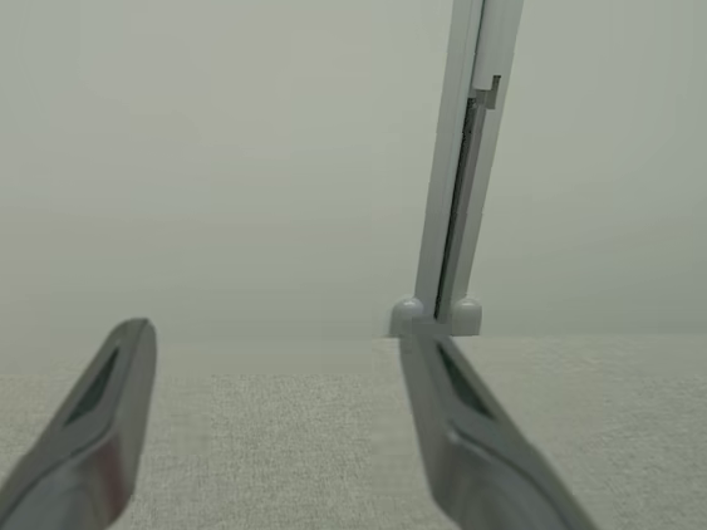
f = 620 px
the grey post seen at (480, 63) depth - 68.8 centimeters
pixel (136, 14) to the grey post seen at (480, 63) dist - 36.3 centimeters
viewer distance to pixel (565, 432) - 33.4 centimeters
pixel (186, 304) observed depth - 73.9 centimeters
Euclidean distance pixel (131, 88) to pixel (565, 432) - 53.0 centimeters
camera range to pixel (131, 88) - 63.0 centimeters
